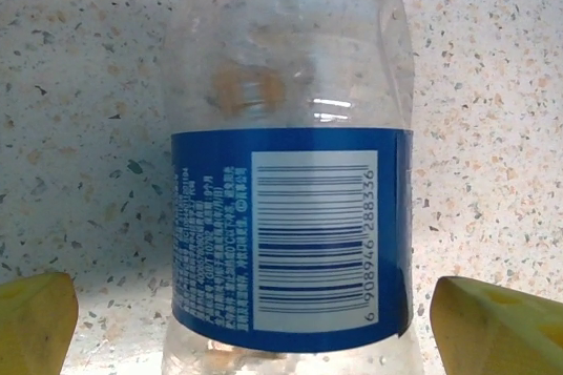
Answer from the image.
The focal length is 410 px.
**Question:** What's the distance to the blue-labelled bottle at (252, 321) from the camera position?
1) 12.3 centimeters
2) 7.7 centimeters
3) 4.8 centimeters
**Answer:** 2)

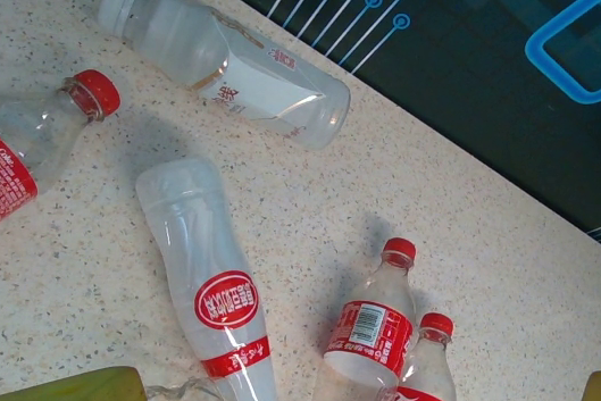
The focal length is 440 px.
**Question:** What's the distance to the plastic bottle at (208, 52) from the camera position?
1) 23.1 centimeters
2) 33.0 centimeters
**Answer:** 2)

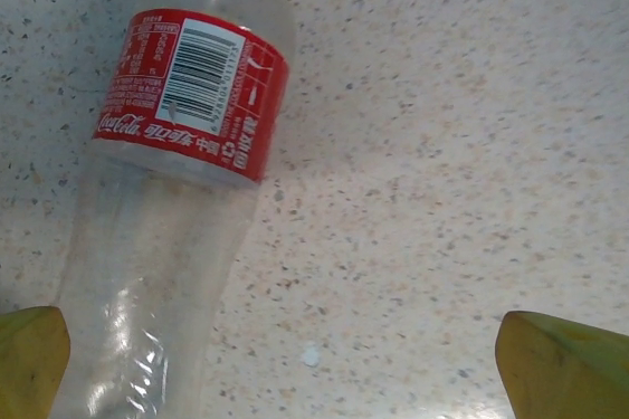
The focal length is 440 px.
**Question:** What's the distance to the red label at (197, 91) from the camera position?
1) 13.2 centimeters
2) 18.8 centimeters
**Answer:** 1)

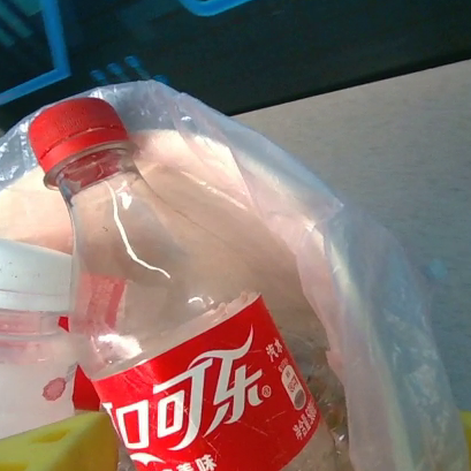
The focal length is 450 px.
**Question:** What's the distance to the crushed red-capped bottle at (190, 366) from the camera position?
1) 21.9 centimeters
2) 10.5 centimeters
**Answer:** 2)

